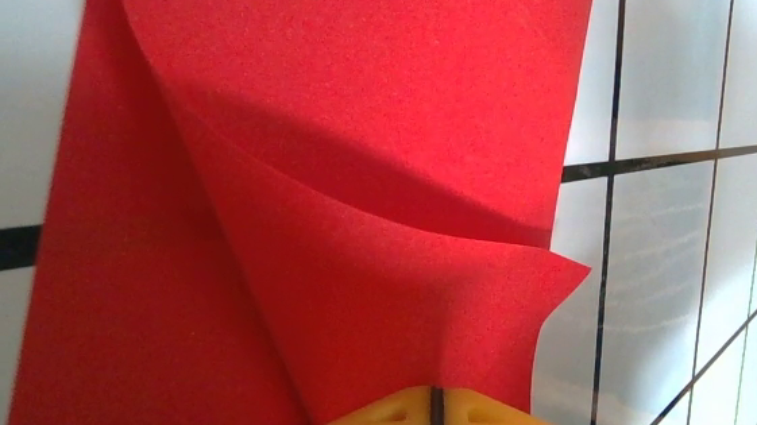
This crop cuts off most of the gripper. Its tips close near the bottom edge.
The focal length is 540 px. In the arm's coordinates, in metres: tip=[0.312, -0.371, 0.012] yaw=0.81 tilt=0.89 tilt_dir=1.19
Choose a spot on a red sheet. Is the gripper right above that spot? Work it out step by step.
Red sheet: pixel (301, 207)
Where the gripper would land: (417, 405)
Gap right in the image ≈ -0.024 m
Gap up in the image ≈ 0.039 m
Image right, in the arm's axes = (cos(yaw), sin(yaw)) = (cos(0.81), sin(0.81)) = (0.689, 0.724)
Image up, in the arm's axes = (-sin(yaw), cos(yaw)) = (-0.724, 0.689)
Move = gap right × image right + gap up × image up = -0.024 × (0.689, 0.724) + 0.039 × (-0.724, 0.689) = (-0.045, 0.009) m
Target = tip + move = (0.312, -0.371) + (-0.045, 0.009) = (0.267, -0.362) m
Length of the move = √((-0.045)² + 0.009²) = 0.046 m
Lined up (within 0.02 m)? 0.046 ≥ 0.02, so no
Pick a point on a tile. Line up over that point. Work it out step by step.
Tile: pixel (661, 204)
Where the gripper would land: (417, 405)
Gap right in the image ≈ 0.117 m
Gap up in the image ≈ 0.025 m
Image right, in the arm's axes = (cos(yaw), sin(yaw)) = (cos(0.81), sin(0.81)) = (0.689, 0.724)
Image up, in the arm's axes = (-sin(yaw), cos(yaw)) = (-0.724, 0.689)
Move = gap right × image right + gap up × image up = 0.117 × (0.689, 0.724) + 0.025 × (-0.724, 0.689) = (0.063, 0.102) m
Target = tip + move = (0.312, -0.371) + (0.063, 0.102) = (0.375, -0.269) m
Length of the move = √(0.063² + 0.102²) = 0.120 m
Lined up before moving (within 0.02 m)? 0.120 ≥ 0.02, so no
